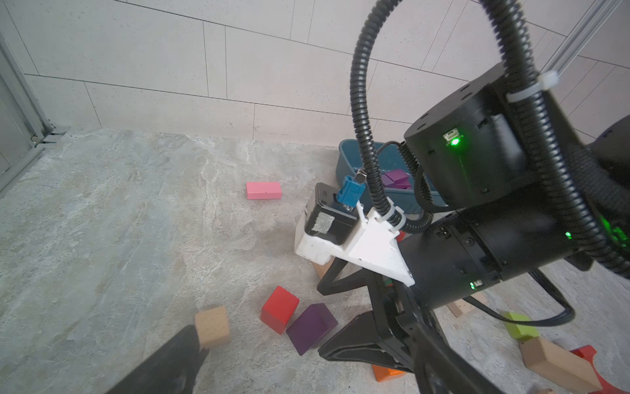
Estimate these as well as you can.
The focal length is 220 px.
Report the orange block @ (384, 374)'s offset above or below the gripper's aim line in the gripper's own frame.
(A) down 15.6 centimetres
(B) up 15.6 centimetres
A

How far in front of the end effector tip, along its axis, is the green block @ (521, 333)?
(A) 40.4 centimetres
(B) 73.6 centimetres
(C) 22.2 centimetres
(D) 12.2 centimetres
D

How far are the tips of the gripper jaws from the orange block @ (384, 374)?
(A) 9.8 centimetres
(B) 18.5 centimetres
B

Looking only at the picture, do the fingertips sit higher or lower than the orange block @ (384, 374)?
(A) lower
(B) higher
B

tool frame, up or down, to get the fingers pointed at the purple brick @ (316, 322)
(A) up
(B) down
B

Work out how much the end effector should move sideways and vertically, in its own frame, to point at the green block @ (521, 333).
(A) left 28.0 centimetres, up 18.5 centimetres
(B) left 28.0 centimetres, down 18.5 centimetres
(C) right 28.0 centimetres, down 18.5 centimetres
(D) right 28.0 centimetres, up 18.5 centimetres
C

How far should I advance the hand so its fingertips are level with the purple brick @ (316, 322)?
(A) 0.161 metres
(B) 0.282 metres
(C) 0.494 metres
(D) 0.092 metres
D

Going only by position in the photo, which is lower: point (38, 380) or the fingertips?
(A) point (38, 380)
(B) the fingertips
A

